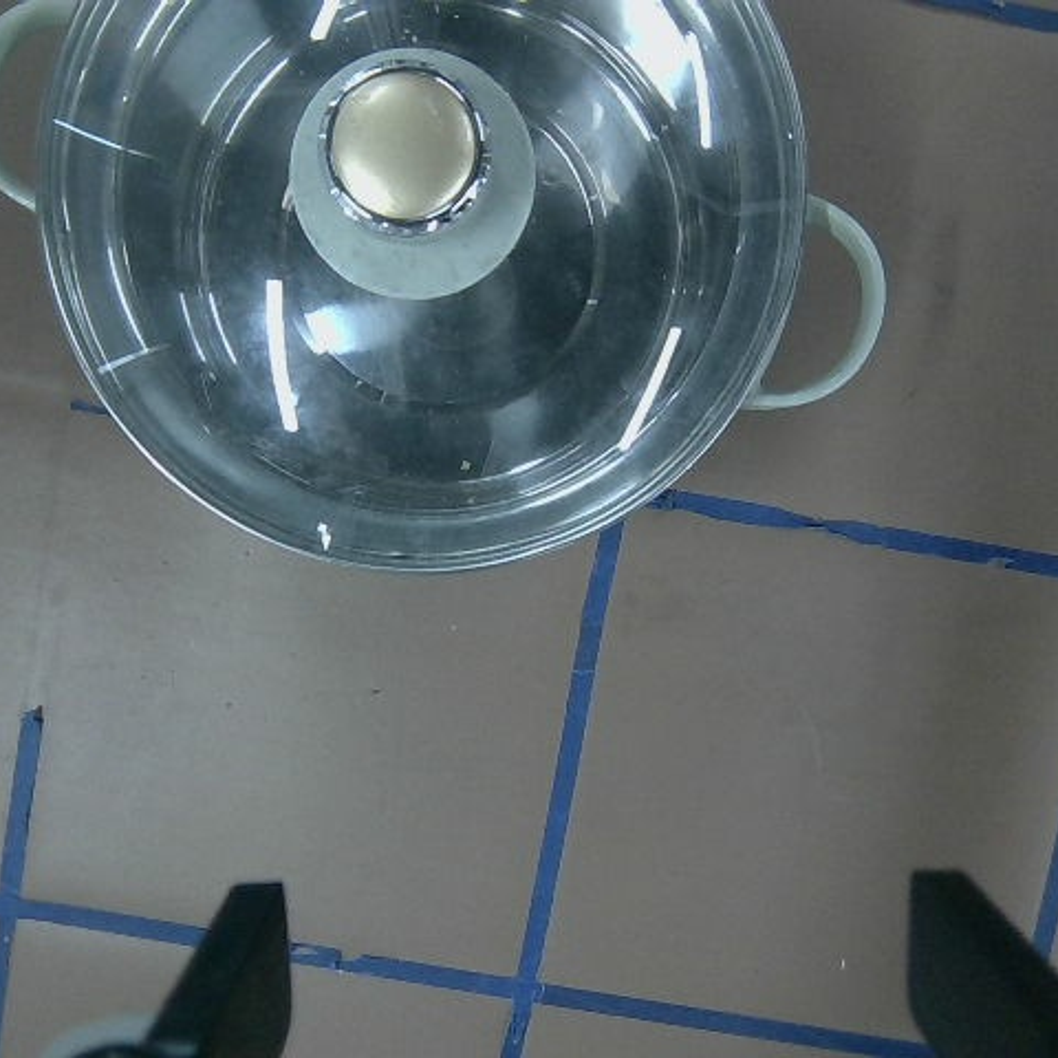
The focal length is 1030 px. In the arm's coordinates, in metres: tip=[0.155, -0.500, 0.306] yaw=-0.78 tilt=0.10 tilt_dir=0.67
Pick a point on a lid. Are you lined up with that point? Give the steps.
Lid: at (426, 276)
Going straight down, the gripper lands at: (537, 649)
Gap right in the picture: about -0.033 m
Gap up in the picture: about 0.127 m
Picture right, in the arm's axes = (cos(yaw), sin(yaw)) = (cos(-0.78), sin(-0.78)) = (0.711, -0.703)
Picture up, in the arm's axes = (-sin(yaw), cos(yaw)) = (0.703, 0.711)
Move = gap right * picture right + gap up * picture up = -0.033 * (0.711, -0.703) + 0.127 * (0.703, 0.711) = (0.066, 0.113) m
Target = tip + move = (0.155, -0.500) + (0.066, 0.113) = (0.221, -0.387) m
Distance to move = sqrt(0.066^2 + 0.113^2) = 0.131 m
Lined up (within 0.02 m)? 0.131 >= 0.02, so no
